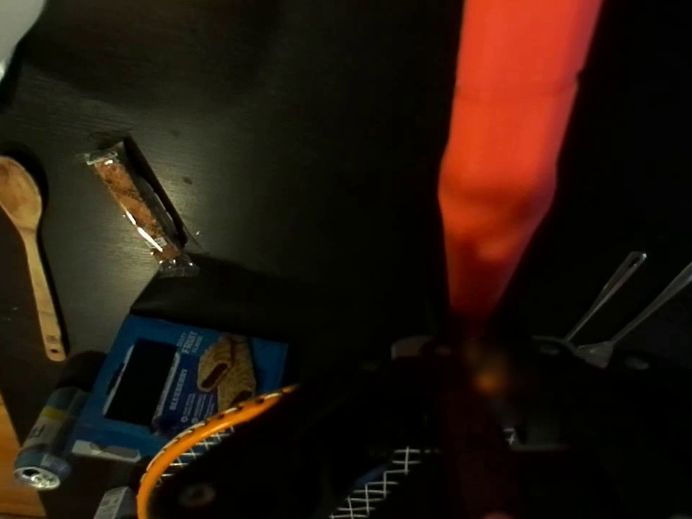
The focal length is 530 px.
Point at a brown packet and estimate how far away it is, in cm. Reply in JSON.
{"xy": [136, 199], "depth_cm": 52.2}
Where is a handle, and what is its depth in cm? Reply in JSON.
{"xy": [50, 329], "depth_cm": 66.4}
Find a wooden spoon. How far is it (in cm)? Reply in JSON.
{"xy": [11, 184], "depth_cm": 52.2}
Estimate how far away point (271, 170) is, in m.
0.520
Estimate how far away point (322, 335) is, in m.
0.675
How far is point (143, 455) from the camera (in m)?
0.562
